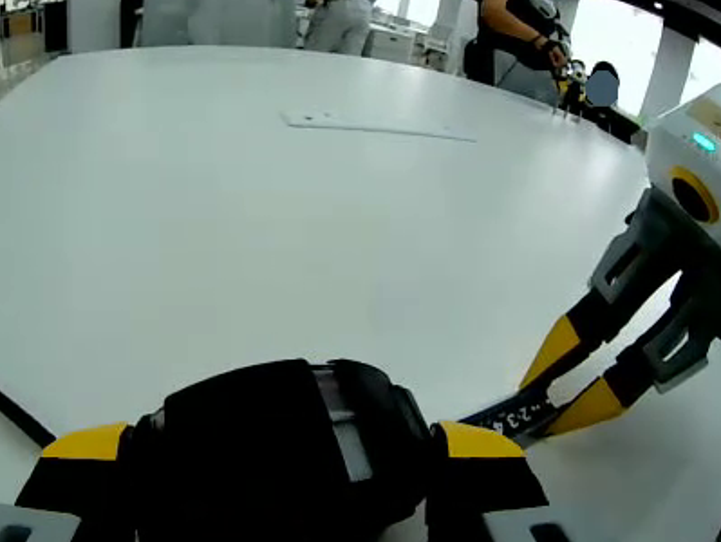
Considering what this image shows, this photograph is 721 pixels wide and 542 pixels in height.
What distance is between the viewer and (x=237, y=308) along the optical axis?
0.207 meters

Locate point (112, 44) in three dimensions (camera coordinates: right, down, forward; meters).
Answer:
(-2.910, -2.811, 3.343)

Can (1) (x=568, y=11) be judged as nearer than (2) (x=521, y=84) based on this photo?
No

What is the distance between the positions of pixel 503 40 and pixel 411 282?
1427 millimetres

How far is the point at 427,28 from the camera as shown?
5.122m

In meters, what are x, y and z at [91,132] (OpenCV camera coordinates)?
(-0.297, -0.157, 0.332)

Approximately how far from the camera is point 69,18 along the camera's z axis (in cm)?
281.4

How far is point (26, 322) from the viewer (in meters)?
0.150

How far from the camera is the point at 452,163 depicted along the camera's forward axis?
1.540 ft

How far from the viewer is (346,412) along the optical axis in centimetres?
8.0

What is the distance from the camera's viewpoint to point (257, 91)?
537 millimetres

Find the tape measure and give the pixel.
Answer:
(275,497)

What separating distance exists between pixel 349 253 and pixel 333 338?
79 mm

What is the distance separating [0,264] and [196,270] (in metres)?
0.142

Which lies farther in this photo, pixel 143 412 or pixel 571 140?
pixel 571 140

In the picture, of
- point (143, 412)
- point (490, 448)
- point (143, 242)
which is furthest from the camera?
point (143, 242)

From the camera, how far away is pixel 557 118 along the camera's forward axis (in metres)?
1.174

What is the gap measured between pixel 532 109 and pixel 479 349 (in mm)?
1210
